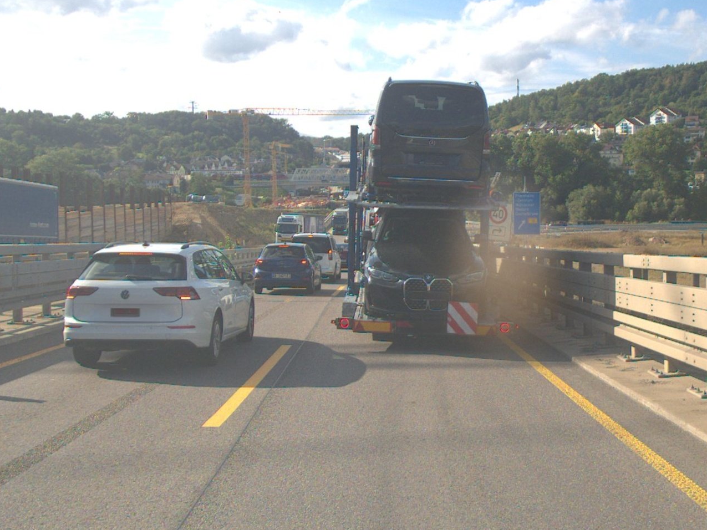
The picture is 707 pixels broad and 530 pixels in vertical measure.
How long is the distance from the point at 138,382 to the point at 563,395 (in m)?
4.56

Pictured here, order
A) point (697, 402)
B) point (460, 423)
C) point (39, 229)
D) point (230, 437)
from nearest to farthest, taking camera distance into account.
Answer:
point (230, 437)
point (460, 423)
point (697, 402)
point (39, 229)

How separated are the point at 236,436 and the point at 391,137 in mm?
6679

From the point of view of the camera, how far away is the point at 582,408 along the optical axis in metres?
8.44

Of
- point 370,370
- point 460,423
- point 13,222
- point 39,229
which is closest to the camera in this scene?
point 460,423

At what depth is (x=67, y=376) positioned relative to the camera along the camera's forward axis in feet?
34.2

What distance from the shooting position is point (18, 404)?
8.65 m

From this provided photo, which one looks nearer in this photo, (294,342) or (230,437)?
(230,437)

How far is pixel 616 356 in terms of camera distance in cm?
1160

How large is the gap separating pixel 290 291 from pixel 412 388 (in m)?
18.2

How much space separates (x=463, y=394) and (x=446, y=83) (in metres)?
5.36

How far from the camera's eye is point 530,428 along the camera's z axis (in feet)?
24.8

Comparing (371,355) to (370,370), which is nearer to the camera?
(370,370)

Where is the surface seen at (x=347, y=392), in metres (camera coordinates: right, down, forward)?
(-0.05, 1.24, 9.21)

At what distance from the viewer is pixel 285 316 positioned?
1822 cm

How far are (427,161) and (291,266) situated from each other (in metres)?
13.0

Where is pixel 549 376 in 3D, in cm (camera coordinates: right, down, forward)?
(229, 125, 1039)

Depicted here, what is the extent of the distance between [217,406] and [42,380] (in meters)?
2.67

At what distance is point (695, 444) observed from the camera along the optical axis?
683 centimetres

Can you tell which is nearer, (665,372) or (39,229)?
(665,372)

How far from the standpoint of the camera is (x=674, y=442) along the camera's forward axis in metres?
7.08

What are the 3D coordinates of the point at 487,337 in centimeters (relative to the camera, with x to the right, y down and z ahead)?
(191, 100, 1275)

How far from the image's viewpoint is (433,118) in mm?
12896
